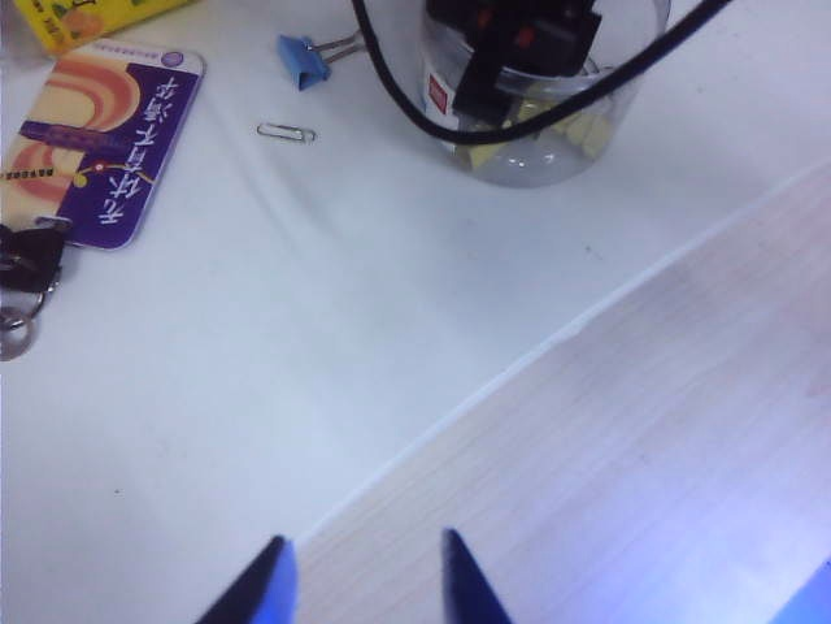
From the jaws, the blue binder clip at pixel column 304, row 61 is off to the left as seen in the photo.
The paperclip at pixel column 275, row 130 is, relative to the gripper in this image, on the left.
